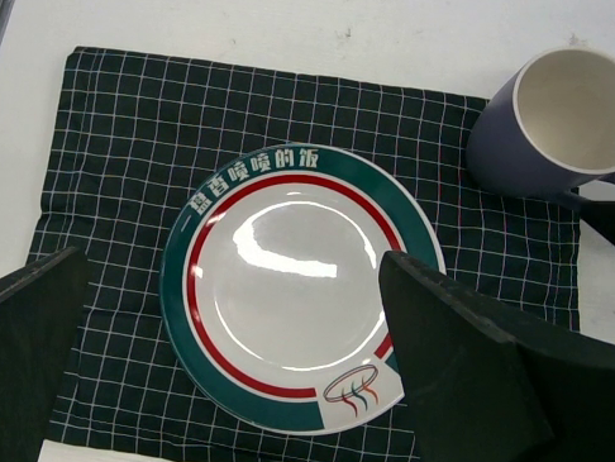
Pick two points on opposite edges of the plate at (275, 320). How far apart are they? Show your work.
Actual span: about 19.6 cm
Opposite edges: (251, 422), (340, 149)
Apparent span = sqrt((340 - 251)^2 + (422 - 149)^2) = 287 px
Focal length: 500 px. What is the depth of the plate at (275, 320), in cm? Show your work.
Depth = focal length * actual span / apparent span = 500 * 19.6 / 287 = 34.1 cm
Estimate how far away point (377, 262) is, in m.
0.36
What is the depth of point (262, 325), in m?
0.35
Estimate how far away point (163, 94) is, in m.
0.38
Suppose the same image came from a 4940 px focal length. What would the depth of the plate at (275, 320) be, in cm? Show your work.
Depth = focal length * actual span / apparent span = 4940 * 19.6 / 287 = 337.4 cm
